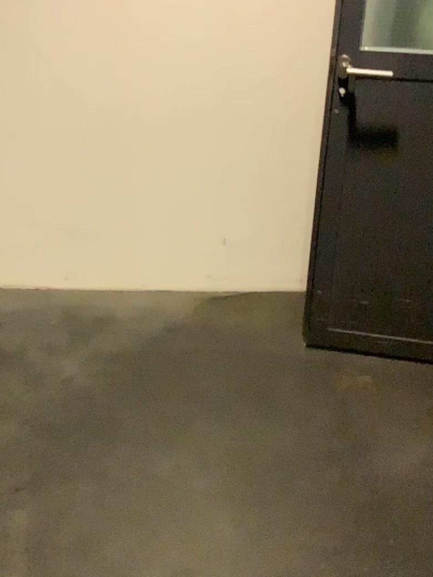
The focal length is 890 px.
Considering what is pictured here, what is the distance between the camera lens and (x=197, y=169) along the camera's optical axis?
3.44 meters

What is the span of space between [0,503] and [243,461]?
699 millimetres

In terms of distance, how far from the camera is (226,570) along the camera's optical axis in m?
2.17

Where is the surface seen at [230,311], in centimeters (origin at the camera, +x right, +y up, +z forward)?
(6, -9, 348)

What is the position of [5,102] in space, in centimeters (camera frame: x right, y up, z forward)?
(-79, 69, 330)

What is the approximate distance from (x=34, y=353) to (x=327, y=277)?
106cm

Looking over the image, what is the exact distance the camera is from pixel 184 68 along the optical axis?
3277 millimetres

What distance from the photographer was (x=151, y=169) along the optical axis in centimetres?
343

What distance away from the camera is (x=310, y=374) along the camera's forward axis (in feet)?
10.0

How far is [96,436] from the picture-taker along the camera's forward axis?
268 centimetres

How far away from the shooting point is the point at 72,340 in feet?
10.6

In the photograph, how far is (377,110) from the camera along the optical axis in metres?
2.83

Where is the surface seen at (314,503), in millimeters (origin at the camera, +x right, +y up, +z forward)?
(265, -582, 2414)

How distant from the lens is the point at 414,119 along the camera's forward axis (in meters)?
2.82
